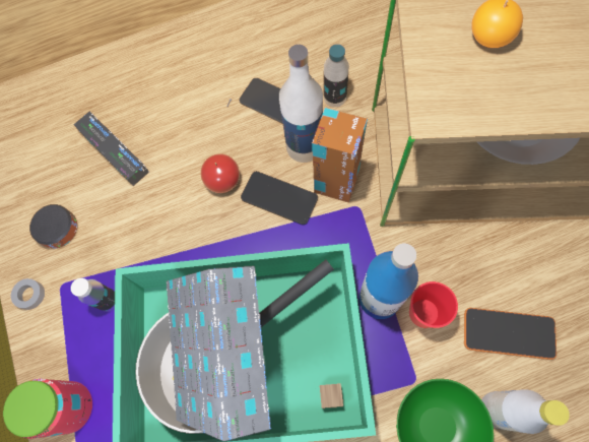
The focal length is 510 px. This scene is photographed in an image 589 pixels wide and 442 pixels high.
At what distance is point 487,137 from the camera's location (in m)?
0.669

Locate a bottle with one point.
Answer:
(524, 411)

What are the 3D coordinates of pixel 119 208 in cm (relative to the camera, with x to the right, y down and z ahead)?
(-35.8, -2.5, 103.2)

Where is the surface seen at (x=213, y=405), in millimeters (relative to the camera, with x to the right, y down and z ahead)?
(-105, 239, 655)

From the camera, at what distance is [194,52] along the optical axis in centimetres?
115.1

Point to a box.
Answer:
(217, 353)

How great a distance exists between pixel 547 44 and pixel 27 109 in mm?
1029

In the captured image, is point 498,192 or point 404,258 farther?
point 498,192

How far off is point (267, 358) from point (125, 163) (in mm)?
482

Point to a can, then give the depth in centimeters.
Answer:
(53,226), 98.8 centimeters

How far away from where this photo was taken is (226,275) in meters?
0.674

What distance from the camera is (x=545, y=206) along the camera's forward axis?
0.972 m

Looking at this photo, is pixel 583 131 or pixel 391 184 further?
pixel 391 184

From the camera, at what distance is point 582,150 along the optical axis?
0.829m

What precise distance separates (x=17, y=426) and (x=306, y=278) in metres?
0.499

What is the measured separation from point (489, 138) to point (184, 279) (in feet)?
1.523

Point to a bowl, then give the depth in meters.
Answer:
[444, 427], 0.863 meters

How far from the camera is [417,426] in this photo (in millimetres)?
865

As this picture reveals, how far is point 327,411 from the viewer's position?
88.1cm

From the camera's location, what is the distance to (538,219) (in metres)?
0.977

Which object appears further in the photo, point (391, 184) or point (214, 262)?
point (391, 184)
